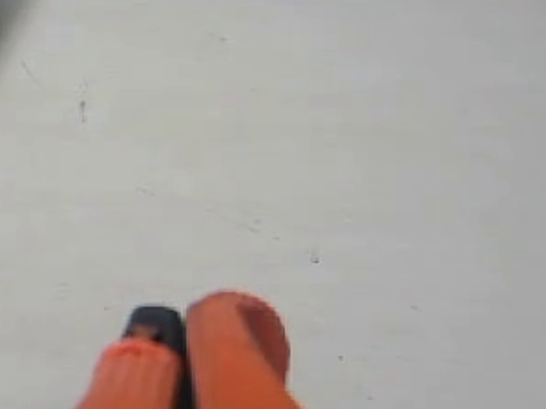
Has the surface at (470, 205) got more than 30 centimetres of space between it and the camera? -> Yes
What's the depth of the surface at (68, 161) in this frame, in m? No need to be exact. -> ~0.47 metres
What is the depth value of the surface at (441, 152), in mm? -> ~495 millimetres
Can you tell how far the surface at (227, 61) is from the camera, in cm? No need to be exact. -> ~57 centimetres
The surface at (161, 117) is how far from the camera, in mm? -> ~513 millimetres
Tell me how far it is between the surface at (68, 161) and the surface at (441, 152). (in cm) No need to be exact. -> ~20 centimetres
